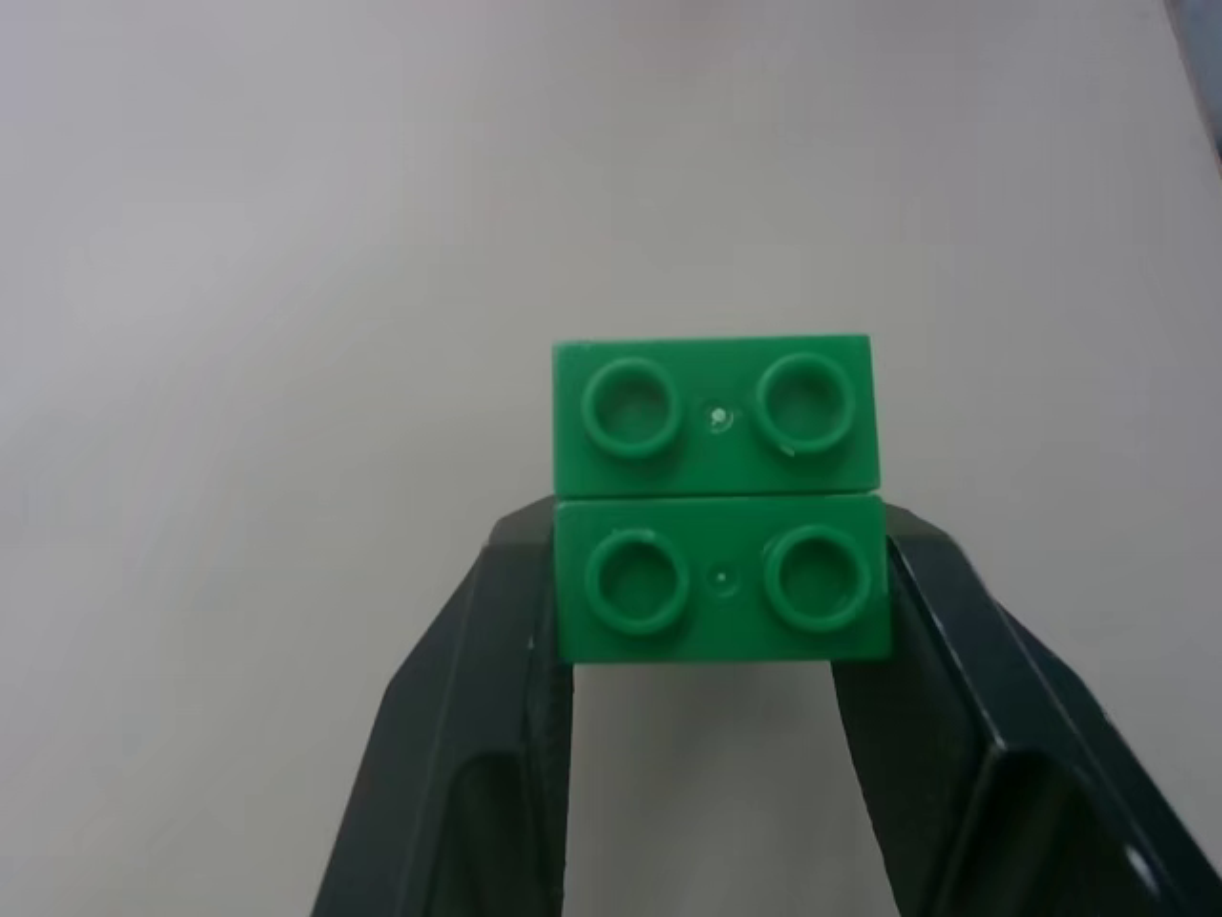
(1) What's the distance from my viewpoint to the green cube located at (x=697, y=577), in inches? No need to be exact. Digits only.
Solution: 3
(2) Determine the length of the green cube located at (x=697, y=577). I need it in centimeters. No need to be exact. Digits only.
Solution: 3
